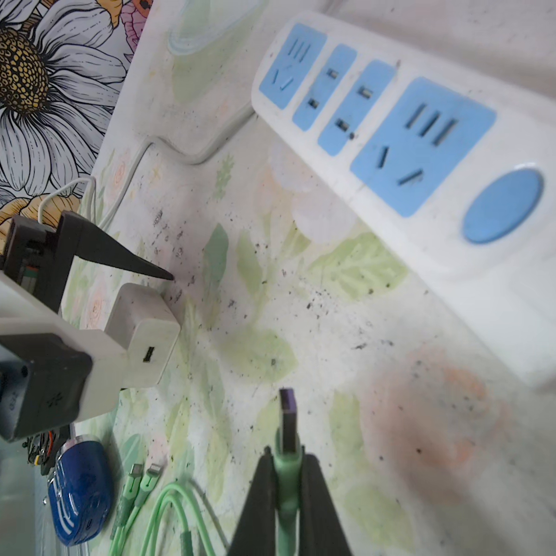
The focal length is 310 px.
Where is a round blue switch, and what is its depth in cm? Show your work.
Location: (505, 203)
Opposite edges: (485, 188), (520, 223)
Size in pixels = √((520 − 485)² + (223 − 188)²) = 49 px
Real size ≈ 1.3 cm
Distance = focal length × real size / size in pixels = 310 × 1.3 / 49 = 8.2 cm
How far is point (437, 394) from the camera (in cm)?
10.9
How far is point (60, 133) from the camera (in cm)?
54.8
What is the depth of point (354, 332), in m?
0.136
